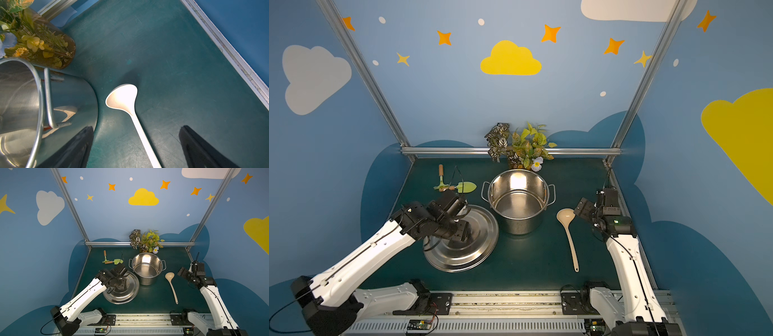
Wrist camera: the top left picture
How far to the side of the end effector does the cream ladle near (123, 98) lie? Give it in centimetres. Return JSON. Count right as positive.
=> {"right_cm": -3.2}
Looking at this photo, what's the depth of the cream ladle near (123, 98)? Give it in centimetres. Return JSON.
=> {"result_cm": 26.9}
